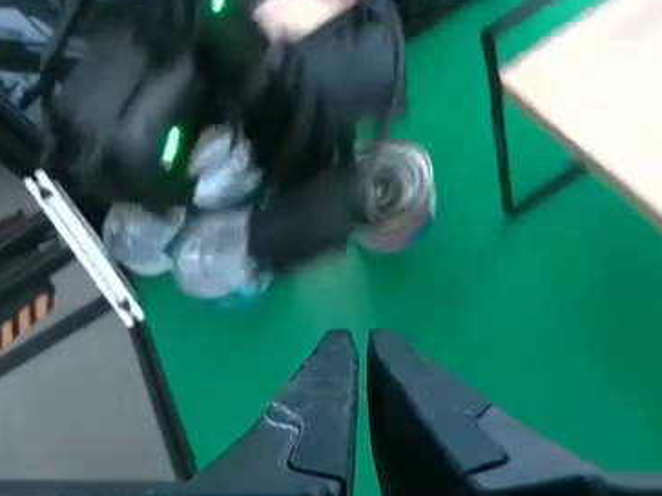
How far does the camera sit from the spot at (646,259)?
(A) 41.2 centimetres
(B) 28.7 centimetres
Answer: A
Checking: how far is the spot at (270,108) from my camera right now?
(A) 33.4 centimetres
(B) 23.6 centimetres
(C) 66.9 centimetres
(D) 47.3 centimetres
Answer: A
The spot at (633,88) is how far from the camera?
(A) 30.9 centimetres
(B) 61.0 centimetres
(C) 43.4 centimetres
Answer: A
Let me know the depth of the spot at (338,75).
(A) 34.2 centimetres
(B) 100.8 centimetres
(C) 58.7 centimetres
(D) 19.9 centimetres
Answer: A
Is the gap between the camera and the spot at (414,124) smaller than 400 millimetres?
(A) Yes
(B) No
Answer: B
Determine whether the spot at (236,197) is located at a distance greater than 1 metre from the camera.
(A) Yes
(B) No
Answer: B
